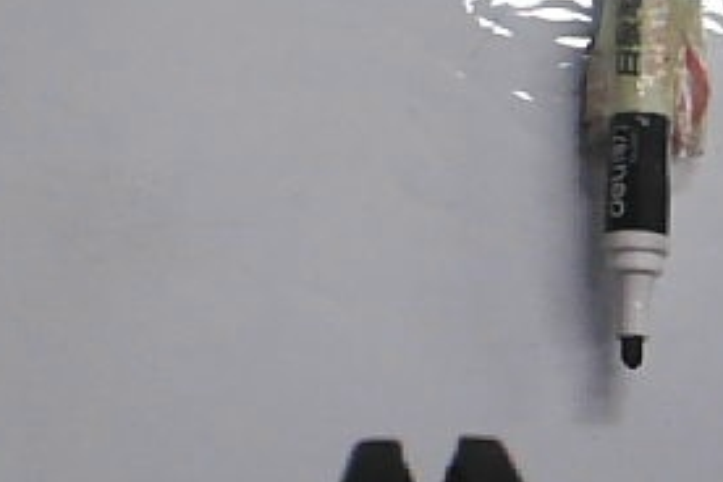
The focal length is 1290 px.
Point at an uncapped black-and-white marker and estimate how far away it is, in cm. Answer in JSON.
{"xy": [635, 100], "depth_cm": 29.4}
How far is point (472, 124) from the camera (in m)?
0.318
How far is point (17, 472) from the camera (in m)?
0.287
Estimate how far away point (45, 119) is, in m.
0.315
